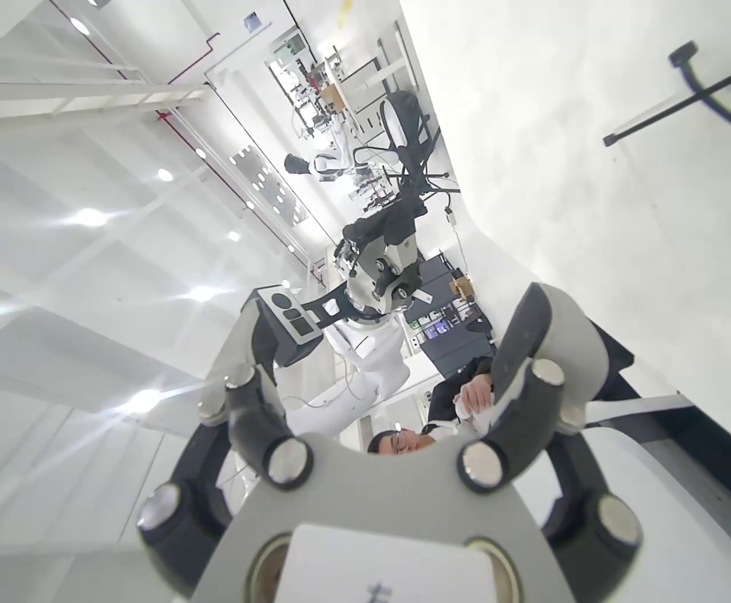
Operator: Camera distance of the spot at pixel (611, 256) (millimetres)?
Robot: About 206 millimetres from the camera.
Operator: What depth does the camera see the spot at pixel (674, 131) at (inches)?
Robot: Estimated at 4.9 inches.
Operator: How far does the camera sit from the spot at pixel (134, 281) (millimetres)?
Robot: Close to 3733 millimetres.
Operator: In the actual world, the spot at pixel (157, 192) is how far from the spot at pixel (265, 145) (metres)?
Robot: About 2.273 metres.
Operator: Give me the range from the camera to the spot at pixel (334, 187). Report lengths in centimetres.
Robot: Roughly 568.9 centimetres from the viewpoint.
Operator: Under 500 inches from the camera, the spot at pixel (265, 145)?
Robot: yes
